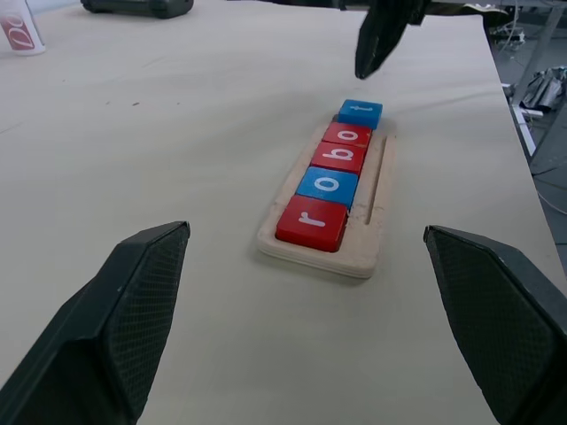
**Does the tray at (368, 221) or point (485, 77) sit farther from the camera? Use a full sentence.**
From the camera's viewpoint, the farther of the tray at (368, 221) and point (485, 77) is point (485, 77).

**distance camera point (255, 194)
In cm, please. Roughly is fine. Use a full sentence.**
The camera is separated from point (255, 194) by 22 centimeters.

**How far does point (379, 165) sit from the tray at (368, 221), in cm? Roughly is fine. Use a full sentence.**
The straight-line distance between the tray at (368, 221) and point (379, 165) is 6 centimeters.

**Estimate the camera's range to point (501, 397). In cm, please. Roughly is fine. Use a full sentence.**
The range from the camera to point (501, 397) is 7 centimeters.

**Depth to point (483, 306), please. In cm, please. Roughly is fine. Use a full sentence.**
In camera coordinates, point (483, 306) has a depth of 7 centimeters.

